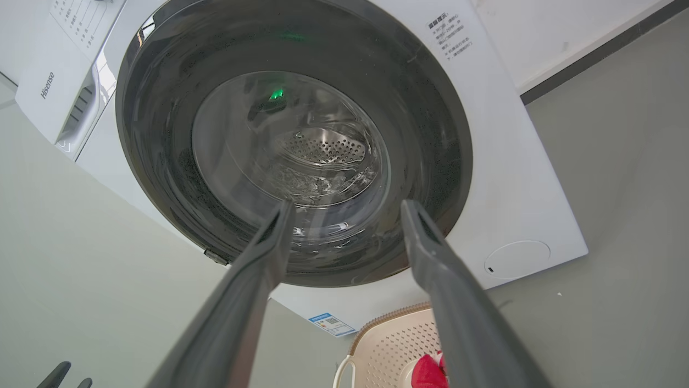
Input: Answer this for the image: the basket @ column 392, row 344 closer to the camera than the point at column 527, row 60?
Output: yes
